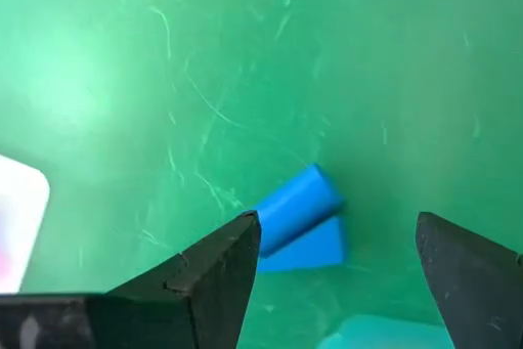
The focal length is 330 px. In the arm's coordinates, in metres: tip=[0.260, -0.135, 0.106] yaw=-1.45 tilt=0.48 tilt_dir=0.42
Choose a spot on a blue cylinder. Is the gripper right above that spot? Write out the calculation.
Blue cylinder: pixel (307, 201)
Where the gripper would land: (351, 214)
Gap right in the picture ≈ -0.024 m
Gap up in the picture ≈ 0.009 m
Picture right, in the arm's axes = (cos(yaw), sin(yaw)) = (cos(-1.45), sin(-1.45)) = (0.121, -0.993)
Picture up, in the arm's axes = (-sin(yaw), cos(yaw)) = (0.993, 0.121)
Move = gap right · picture right + gap up · picture up = -0.024 · (0.121, -0.993) + 0.009 · (0.993, 0.121) = (0.006, 0.025) m
Target = tip + move = (0.260, -0.135) + (0.006, 0.025) = (0.266, -0.110) m
Distance to move = √(0.006² + 0.025²) = 0.026 m
Lined up (within 0.02 m)? 0.026 ≥ 0.02, so no
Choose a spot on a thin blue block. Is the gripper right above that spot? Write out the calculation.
Thin blue block: pixel (316, 251)
Where the gripper would land: (351, 214)
Gap right in the picture ≈ -0.019 m
Gap up in the picture ≈ -0.021 m
Picture right, in the arm's axes = (cos(yaw), sin(yaw)) = (cos(-1.45), sin(-1.45)) = (0.121, -0.993)
Picture up, in the arm's axes = (-sin(yaw), cos(yaw)) = (0.993, 0.121)
Move = gap right · picture right + gap up · picture up = -0.019 · (0.121, -0.993) + (-0.021) · (0.993, 0.121) = (-0.023, 0.016) m
Target = tip + move = (0.260, -0.135) + (-0.023, 0.016) = (0.237, -0.119) m
Distance to move = √((-0.023)² + 0.016²) = 0.028 m
Lined up (within 0.02 m)? 0.028 ≥ 0.02, so no
